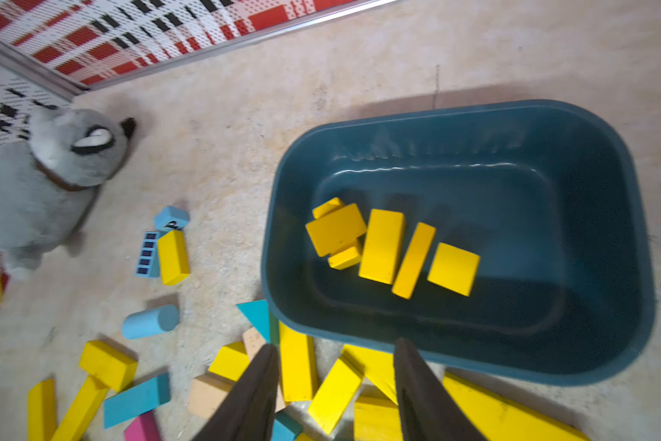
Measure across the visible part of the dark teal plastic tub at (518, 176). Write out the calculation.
Physical span ≈ 16.6 cm
Opposite edges: (445, 364), (485, 105)
Span in the image = sqrt((485 - 445)^2 + (364 - 105)^2) = 262 px
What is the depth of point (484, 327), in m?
0.202
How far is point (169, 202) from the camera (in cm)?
37.5
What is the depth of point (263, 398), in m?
0.080
